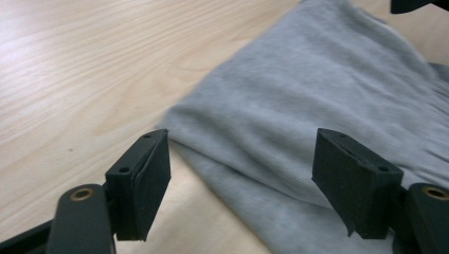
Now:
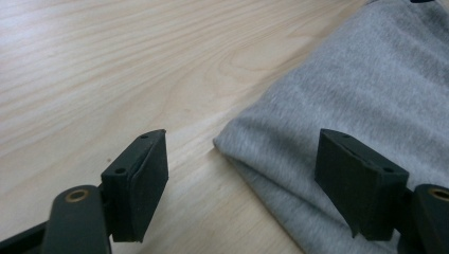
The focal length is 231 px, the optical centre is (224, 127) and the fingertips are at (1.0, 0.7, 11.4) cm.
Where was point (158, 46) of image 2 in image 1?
[115, 59]
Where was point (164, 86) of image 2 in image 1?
[119, 90]
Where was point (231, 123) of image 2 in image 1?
[166, 111]
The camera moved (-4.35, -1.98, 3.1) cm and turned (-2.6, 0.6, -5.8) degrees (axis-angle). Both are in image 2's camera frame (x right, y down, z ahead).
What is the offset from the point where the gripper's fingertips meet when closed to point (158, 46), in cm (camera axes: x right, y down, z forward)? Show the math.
Match in image 1: (115, 59)
Lens distortion: small
Corrected for the turn = (115, 59) rotated by (2.6, -0.6, 5.8) degrees = (118, 36)
Disparity in x = 118 - 158 = -40 px
Pixels from centre = 118 - 224 = -106 px
Depth = (focal length * move right - pixels from centre * move ahead) / disparity = (231 * (-4.35) - (-106) * 3.1) / (-40) = (-1004.85 - (-328.6)) / (-40) = -676.25 / (-40) = 16.9 cm
Right of the camera = (x - centre x) * depth / focal length = (158 - 224) * 16.9 / 231 = -4.8 cm
Down from the camera = (y - centre y) * depth / focal length = (46 - 127) * 16.9 / 231 = -5.9 cm
From the fingertips = (right, down, depth) - fingertips = (-4.8, -5.9, 16.9) - (1.0, 0.7, 11.4) = (-5.8, -6.6, 5.5) cm
Between the fingers? no
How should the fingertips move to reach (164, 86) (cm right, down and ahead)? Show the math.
Match in image 1: (119, 90)
Lens distortion: small
Corrected for the turn = (119, 90) rotated by (2.6, -0.6, 5.8) degrees = (120, 68)
Disparity in x = 120 - 164 = -44 px
Pixels from centre = 120 - 224 = -104 px
Depth = (focal length * move right - pixels from centre * move ahead) / disparity = (231 * (-4.35) - (-104) * 3.1) / (-44) = (-1004.85 - (-322.4)) / (-44) = -682.45 / (-44) = 15.5 cm
Right of the camera = (x - centre x) * depth / focal length = (164 - 224) * 15.5 / 231 = -4.0 cm
Down from the camera = (y - centre y) * depth / focal length = (86 - 127) * 15.5 / 231 = -2.8 cm
From the fingertips = (right, down, depth) - fingertips = (-4.0, -2.8, 15.5) - (1.0, 0.7, 11.4) = (-5.0, -3.5, 4.1) cm
Between the fingers? no
